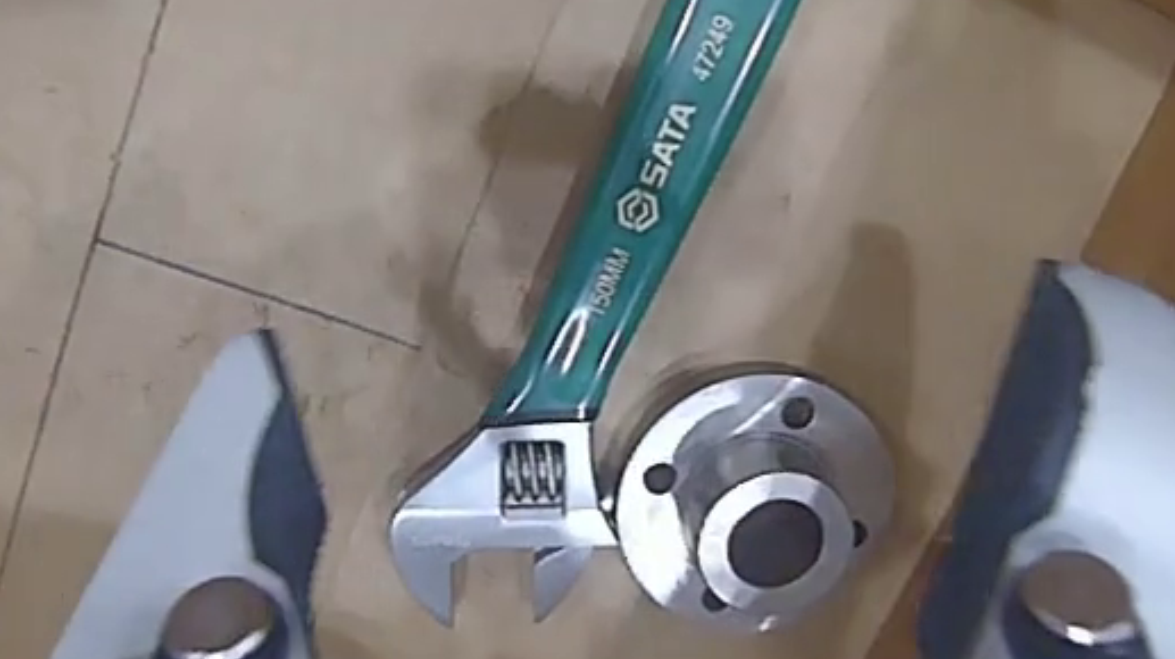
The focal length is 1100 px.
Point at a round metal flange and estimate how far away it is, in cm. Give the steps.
Pixel: (753, 487)
Edge pixels: (660, 606), (836, 391)
Size in pixels = √((836 - 660)² + (606 - 391)²) = 278 px
Real size ≈ 5.6 cm
Depth = focal length · real size / size in pixels = 1100 · 5.6 / 278 = 22.2 cm
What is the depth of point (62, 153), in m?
0.190
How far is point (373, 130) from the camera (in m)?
0.195
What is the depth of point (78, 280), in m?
0.197
